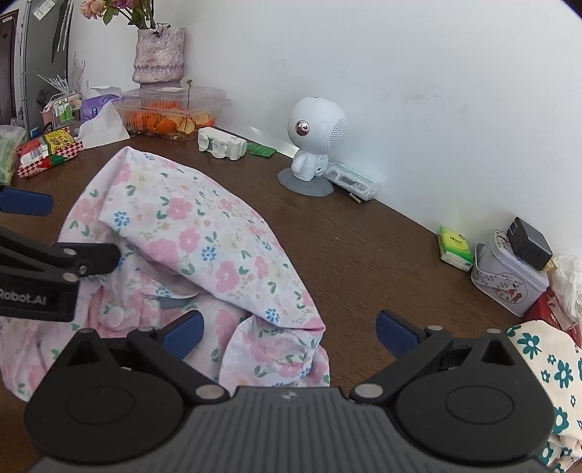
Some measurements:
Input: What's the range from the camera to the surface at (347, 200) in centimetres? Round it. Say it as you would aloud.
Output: Forty centimetres.
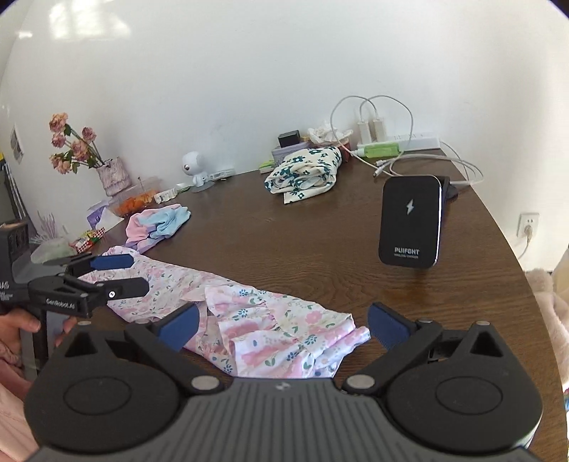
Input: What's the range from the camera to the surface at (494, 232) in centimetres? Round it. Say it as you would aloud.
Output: Twenty-six centimetres.
